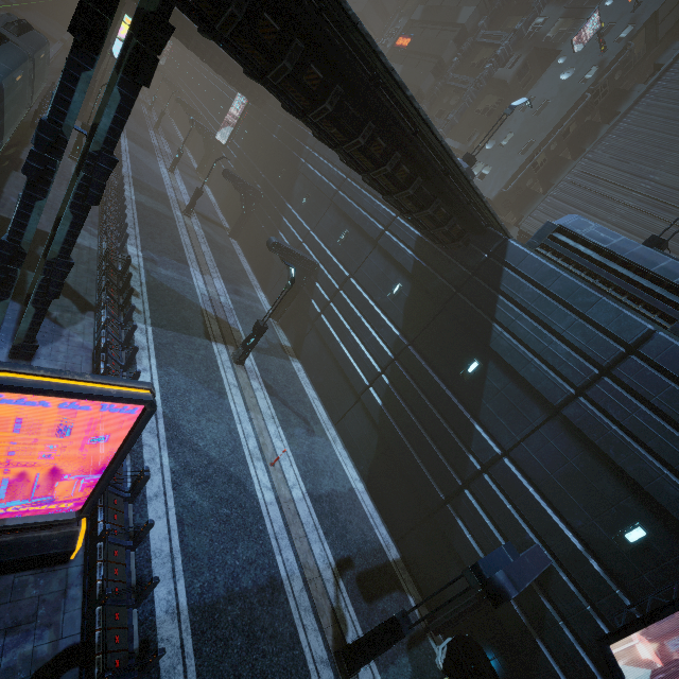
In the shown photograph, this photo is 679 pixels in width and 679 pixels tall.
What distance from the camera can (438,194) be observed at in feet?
40.7

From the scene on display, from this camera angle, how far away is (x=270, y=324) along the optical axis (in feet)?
73.2

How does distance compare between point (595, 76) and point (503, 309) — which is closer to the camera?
point (503, 309)

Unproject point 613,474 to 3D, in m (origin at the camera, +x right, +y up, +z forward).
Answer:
(8.09, -3.99, 10.02)

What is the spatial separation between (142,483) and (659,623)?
13.2 metres

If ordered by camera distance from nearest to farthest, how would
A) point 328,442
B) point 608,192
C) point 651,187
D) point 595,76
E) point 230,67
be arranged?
point 328,442 < point 651,187 < point 608,192 < point 595,76 < point 230,67

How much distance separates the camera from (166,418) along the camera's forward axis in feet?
38.2

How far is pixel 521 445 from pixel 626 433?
9.62ft

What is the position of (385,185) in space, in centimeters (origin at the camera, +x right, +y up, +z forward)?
(158, 530, 1165)

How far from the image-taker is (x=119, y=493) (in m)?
8.43

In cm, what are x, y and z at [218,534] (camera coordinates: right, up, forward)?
(-349, -559, 975)

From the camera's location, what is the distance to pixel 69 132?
727 cm

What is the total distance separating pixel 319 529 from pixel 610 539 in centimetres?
887

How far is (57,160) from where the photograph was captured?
24.6ft

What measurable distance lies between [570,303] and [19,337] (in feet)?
56.0

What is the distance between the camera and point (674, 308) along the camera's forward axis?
33.9ft

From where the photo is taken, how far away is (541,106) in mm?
27703

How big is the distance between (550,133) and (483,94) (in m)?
10.8

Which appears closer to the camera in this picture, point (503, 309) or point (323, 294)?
point (503, 309)

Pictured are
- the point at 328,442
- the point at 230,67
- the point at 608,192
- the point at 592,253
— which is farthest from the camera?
the point at 230,67

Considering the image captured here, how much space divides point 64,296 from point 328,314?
1209 centimetres

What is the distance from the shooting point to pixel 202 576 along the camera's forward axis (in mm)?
8680

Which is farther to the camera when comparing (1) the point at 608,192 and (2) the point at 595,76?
(2) the point at 595,76
